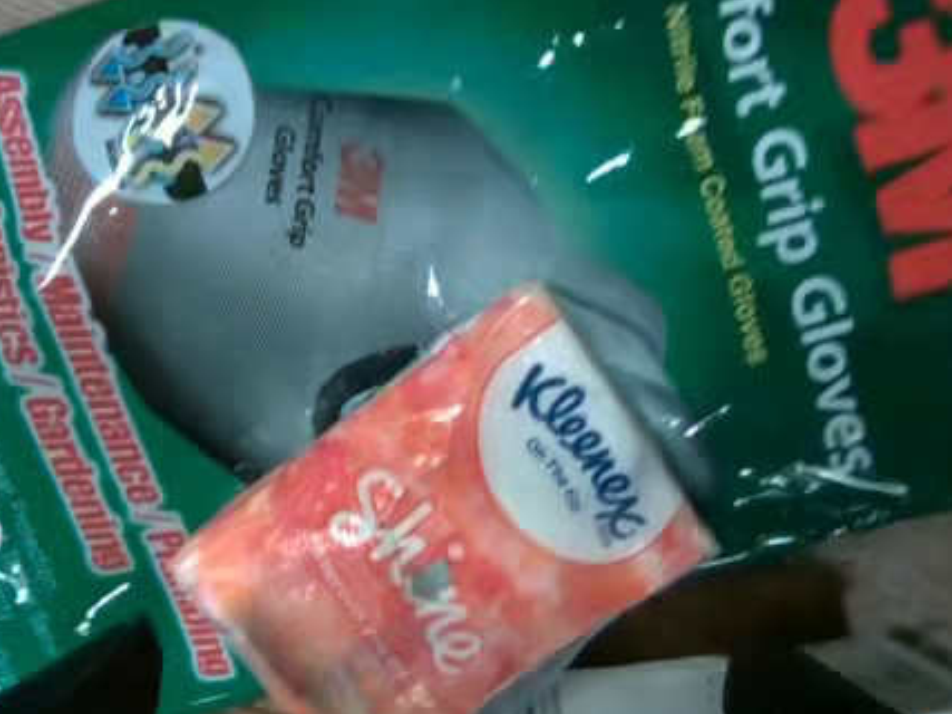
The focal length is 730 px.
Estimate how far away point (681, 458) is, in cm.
13.8
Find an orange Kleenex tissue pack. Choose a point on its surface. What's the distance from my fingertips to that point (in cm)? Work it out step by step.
Where the fingertips would meet: pixel (439, 658), depth: about 9.5 cm
Orange Kleenex tissue pack: pixel (449, 541), depth: about 11.0 cm
Forward = object depth - fingertip depth = 11.0 - 9.5 = 1.5 cm
Right of the fingertips: about 0.1 cm
Down from the fingertips: about -1.2 cm
Distance = sqrt(forward^2 + right^2 + down^2) = sqrt(1.5^2 + 0.1^2 + (-1.2)^2) = 1.9 cm
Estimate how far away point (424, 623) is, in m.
0.11
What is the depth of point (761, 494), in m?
0.14
